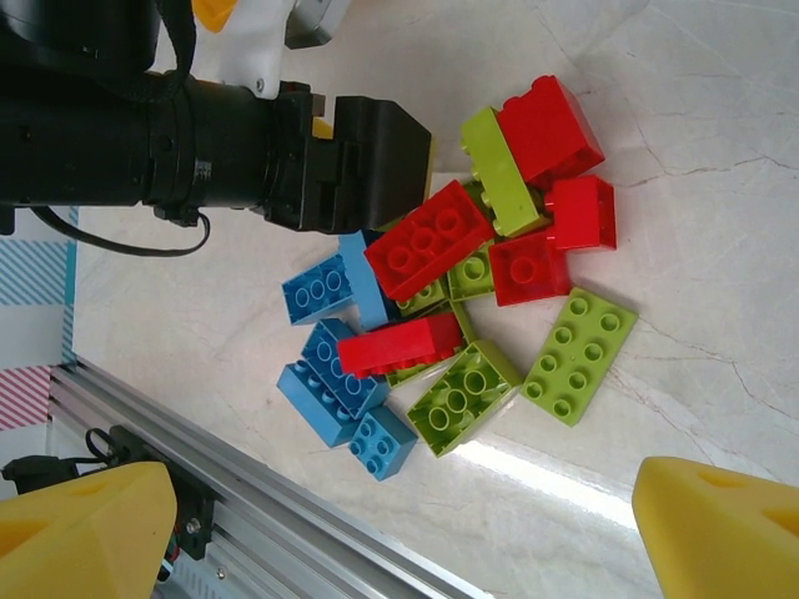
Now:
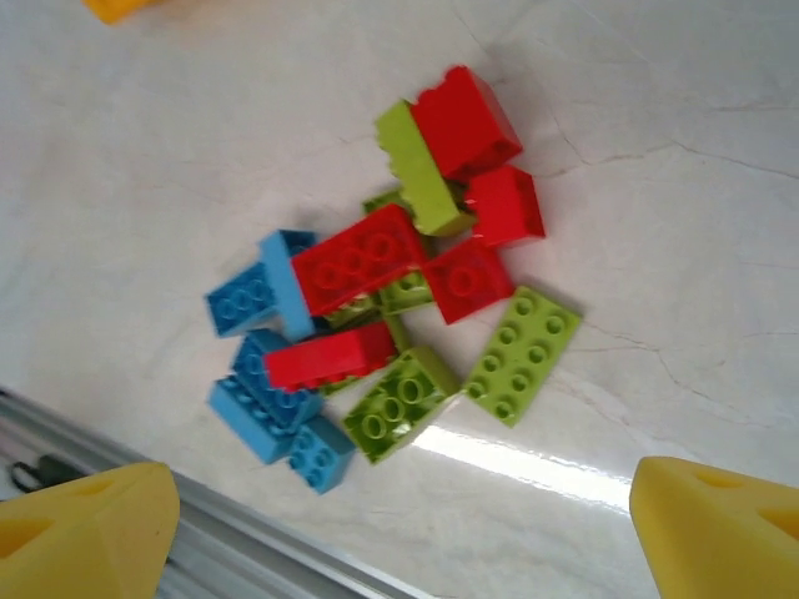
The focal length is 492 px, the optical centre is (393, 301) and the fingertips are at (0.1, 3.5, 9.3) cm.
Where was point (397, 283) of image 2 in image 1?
[464, 269]
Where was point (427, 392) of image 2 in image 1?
[492, 384]
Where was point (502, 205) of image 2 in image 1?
[580, 212]
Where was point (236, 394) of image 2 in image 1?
[305, 379]
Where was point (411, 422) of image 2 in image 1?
[475, 414]
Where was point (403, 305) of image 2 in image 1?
[469, 292]
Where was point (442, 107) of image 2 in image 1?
[528, 115]
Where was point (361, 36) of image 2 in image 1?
[451, 47]
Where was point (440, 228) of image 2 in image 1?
[517, 231]
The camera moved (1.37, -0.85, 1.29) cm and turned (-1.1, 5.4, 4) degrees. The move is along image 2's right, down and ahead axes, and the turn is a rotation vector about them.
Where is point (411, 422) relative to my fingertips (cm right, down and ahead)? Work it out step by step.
In image 1: (475, 414)
Lens distortion: small
With the camera's turn undone = (475, 414) rotated by (1.1, -5.4, -4) degrees = (435, 399)
Disparity in x = 435 − 411 = 24 px
Pixels from centre = 435 − 393 = 42 px
Depth = (focal length × move right − pixels from centre × move ahead) / disparity = (492 × 1.37 − 42 × 1.29) / 24 = (674.04 − 54.18) / 24 = 619.86 / 24 = 25.8 cm
Right of the camera = (x − centre x) × depth / focal length = (411 − 393) × 25.8 / 492 = 0.9 cm
Down from the camera = (y − centre y) × depth / focal length = (422 − 301) × 25.8 / 492 = 6.3 cm
From the fingertips = (right, down, depth) − fingertips = (0.9, 6.3, 25.8) − (0.1, 3.5, 9.3) = (0.8, 2.8, 16.5) cm
Between the fingers? no
